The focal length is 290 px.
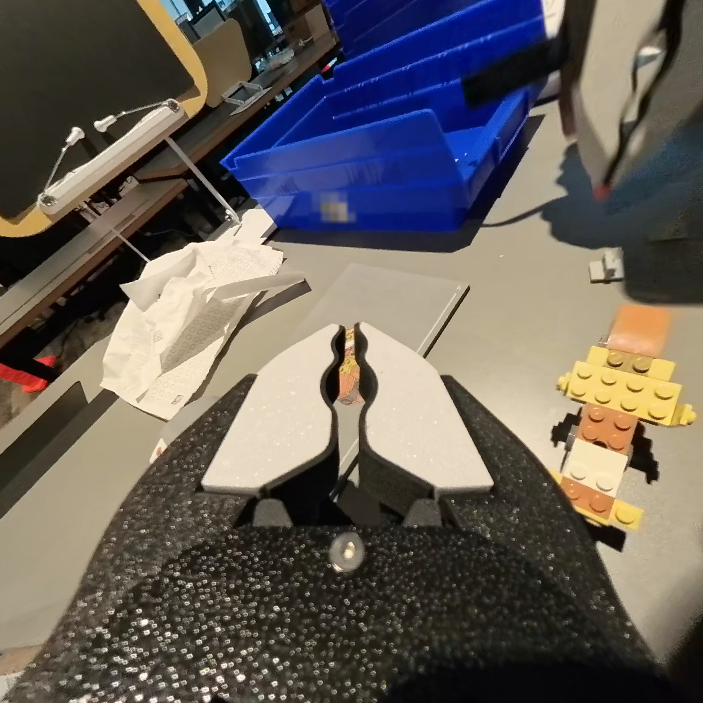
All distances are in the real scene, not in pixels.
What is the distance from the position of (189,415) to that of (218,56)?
6.475 ft

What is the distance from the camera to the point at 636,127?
158mm

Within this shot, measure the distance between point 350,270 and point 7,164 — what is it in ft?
1.33

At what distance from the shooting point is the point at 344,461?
185 millimetres

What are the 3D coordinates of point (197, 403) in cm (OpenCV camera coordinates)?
(-11.5, 3.9, 22.1)

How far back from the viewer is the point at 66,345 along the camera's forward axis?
2.78 meters

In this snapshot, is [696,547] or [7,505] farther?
[7,505]

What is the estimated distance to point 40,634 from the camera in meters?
0.21

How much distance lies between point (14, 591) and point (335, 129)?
0.64 meters

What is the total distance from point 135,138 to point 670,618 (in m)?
0.58

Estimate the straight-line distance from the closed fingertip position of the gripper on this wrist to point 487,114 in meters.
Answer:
0.36

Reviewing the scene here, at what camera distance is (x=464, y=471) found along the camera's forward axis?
66 millimetres

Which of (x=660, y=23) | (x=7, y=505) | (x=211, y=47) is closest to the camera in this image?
(x=660, y=23)

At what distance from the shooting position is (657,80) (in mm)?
148

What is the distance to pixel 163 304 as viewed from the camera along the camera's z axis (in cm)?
31.5

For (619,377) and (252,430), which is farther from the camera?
(619,377)

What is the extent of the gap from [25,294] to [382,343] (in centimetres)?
199.3

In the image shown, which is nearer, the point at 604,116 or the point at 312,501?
the point at 312,501

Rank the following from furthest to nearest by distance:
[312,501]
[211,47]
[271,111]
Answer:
1. [271,111]
2. [211,47]
3. [312,501]

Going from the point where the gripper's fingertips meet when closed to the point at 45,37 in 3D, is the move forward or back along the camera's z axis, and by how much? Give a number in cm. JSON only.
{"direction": "forward", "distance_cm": 17.8}

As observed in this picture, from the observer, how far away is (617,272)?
18.4 cm

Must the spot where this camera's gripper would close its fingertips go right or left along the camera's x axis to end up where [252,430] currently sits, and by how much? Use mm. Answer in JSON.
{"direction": "left", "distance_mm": 25}

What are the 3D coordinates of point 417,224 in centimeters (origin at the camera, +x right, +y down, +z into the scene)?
(6.4, -12.3, 28.5)

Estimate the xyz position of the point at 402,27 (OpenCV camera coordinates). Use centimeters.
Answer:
(8.1, -51.1, 46.5)

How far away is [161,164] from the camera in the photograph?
1.57 metres

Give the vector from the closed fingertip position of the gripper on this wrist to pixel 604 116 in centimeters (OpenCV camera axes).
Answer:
(13.8, -11.7, 1.7)

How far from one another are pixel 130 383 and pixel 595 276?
42.6 cm
